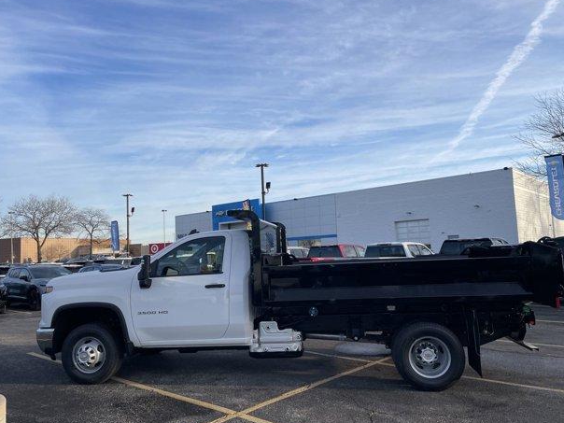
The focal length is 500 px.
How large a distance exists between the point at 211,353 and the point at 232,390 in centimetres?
256

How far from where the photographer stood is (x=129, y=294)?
6792 millimetres

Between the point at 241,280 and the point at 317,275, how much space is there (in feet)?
3.35

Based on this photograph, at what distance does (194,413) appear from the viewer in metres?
5.57

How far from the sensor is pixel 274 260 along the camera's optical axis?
7158 mm

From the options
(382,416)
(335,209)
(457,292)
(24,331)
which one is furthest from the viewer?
(335,209)

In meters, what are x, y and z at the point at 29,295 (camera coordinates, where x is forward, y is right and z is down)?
(17.77, -9.06, 3.02)

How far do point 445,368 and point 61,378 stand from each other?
214 inches

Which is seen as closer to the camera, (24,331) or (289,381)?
(289,381)

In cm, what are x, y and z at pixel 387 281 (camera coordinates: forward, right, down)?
(645, 137, 91)

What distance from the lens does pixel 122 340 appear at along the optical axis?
7.04 meters

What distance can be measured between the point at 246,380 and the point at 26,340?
6552 millimetres

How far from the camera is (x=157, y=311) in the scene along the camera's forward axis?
22.0ft

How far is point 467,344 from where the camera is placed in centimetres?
641

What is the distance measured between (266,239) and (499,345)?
198 inches

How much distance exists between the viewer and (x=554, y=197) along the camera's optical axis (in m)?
25.2

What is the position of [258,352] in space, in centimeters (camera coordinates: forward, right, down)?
(671, -32, 191)

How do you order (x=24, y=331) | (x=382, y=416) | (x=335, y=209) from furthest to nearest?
(x=335, y=209) > (x=24, y=331) > (x=382, y=416)

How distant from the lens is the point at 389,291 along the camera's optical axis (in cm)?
642

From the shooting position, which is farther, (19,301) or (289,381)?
(19,301)

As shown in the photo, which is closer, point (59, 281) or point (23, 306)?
point (59, 281)

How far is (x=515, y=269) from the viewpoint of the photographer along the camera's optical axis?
6.30 metres

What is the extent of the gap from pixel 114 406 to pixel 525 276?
5.29 meters
